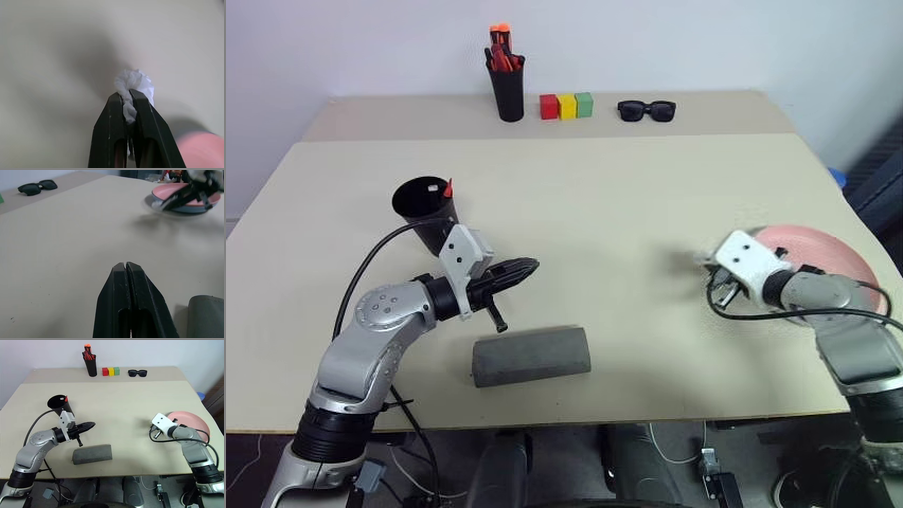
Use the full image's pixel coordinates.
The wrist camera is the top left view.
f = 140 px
(1) Checking: how far is the crumpled white tissue at (135, 80) from my camera right now (m)? Roughly is fine. Format: JSON
Solution: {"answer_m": 0.11}
(2) I want to know how far the crumpled white tissue at (135, 80) is from the spot at (112, 47). In m, please. Roughly is fine. Format: JSON
Solution: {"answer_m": 0.06}
(3) Determine the distance from the spot at (104, 118) to the spot at (130, 87). In m, please. Roughly is fine. Format: JSON
Solution: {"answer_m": 0.04}
(4) i need the depth for the spot at (113, 58)
In m, please. Roughly is fine. Format: JSON
Solution: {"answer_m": 0.15}
(5) Find the real distance, not the image one, between the spot at (113, 58) and the spot at (126, 144). In m, please. Roughly is fine. Format: JSON
Solution: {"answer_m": 0.10}
